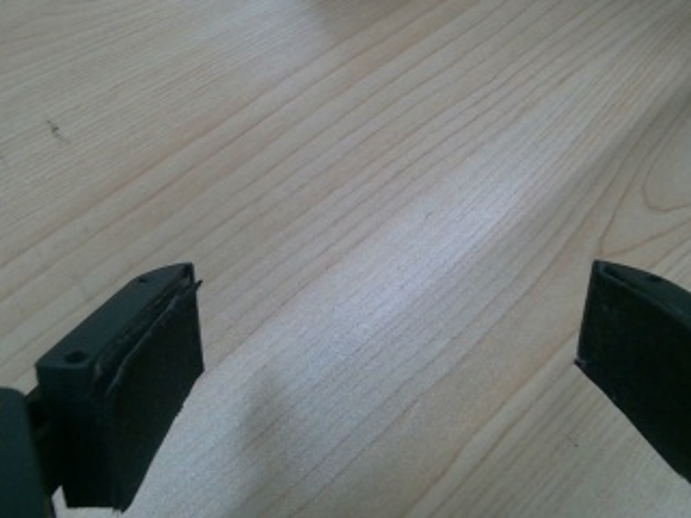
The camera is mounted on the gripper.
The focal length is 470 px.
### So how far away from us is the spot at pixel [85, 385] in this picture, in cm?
6.2 cm

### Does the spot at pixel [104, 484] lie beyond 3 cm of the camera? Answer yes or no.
yes

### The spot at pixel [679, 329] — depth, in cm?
7.4 cm

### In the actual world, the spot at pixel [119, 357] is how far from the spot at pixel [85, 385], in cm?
0.7 cm

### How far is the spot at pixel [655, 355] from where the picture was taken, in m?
0.079 m

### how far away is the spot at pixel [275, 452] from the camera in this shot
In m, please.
0.129 m

